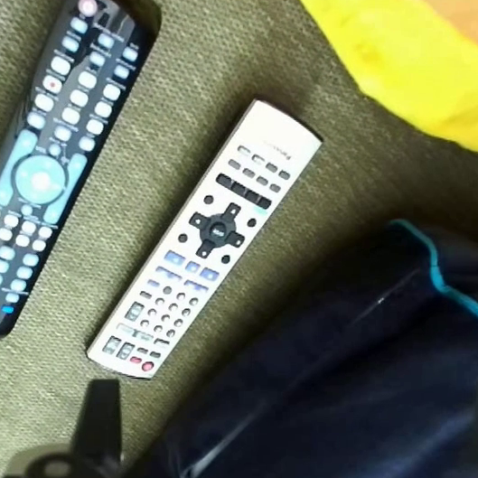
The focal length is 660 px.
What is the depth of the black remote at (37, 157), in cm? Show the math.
Real span ≈ 4.4 cm
Edges: (3, 142), (85, 178)
Span in pixels = √((85 - 3)² + (178 - 142)²) = 90 px
Depth = focal length · real span / span in pixels = 660 · 4.4 / 90 = 32.3 cm
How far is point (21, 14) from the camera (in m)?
0.320
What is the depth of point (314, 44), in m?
0.371
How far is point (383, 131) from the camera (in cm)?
41.2
